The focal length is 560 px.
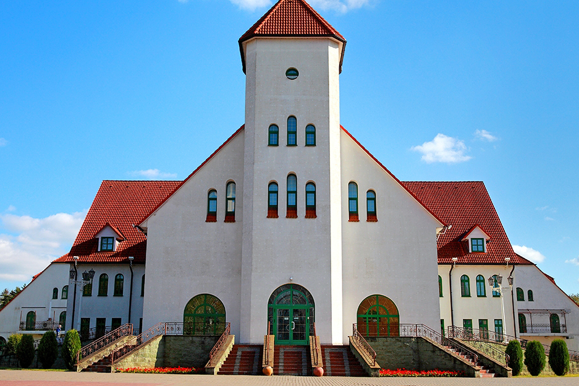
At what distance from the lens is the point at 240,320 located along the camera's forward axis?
3236 cm

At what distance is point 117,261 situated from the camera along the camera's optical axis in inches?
1558

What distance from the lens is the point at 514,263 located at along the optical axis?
41.1 meters

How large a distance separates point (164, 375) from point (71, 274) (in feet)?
48.4

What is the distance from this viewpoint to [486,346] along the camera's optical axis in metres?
33.4

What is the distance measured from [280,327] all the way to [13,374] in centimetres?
1340

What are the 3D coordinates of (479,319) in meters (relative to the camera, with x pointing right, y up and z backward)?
(13.31, -8.86, -39.85)

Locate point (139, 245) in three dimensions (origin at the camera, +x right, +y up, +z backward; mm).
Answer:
(-10871, -3785, -41123)

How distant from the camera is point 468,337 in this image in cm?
3742

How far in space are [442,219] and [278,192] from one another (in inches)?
653

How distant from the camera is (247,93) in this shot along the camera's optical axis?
115ft

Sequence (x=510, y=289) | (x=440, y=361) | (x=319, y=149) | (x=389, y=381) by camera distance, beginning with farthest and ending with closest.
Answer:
(x=510, y=289) → (x=319, y=149) → (x=440, y=361) → (x=389, y=381)

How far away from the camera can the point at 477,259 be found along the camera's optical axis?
1600 inches

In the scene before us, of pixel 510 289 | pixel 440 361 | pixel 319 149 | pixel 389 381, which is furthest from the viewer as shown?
pixel 510 289

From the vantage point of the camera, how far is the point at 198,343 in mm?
30162

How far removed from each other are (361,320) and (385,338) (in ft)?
12.4

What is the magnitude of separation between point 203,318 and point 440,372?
1393 cm

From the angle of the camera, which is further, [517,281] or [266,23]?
[517,281]

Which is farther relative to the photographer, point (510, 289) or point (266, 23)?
point (510, 289)

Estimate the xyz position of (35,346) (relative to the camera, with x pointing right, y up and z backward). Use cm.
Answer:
(-1752, -1054, -3914)

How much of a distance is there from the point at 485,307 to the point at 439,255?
477cm

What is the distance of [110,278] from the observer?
39879 millimetres
